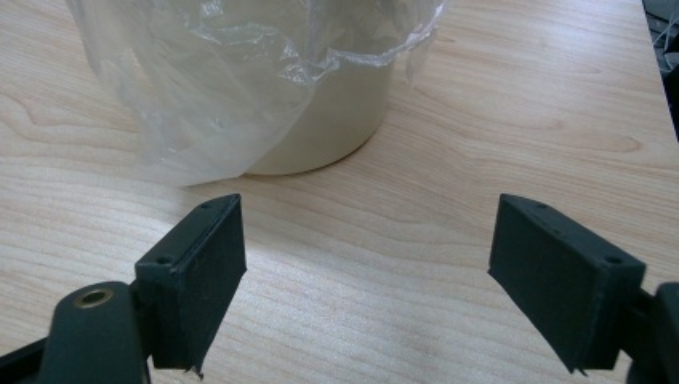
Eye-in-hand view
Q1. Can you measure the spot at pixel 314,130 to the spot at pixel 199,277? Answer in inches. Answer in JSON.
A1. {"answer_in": 4}

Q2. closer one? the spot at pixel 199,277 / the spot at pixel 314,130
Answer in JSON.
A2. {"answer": "spot at pixel 199,277"}

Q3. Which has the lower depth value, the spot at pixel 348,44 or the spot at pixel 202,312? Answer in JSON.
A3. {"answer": "spot at pixel 202,312"}

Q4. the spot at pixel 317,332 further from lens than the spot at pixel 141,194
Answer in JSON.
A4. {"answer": false}

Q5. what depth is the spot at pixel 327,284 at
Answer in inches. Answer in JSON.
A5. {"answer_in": 6}

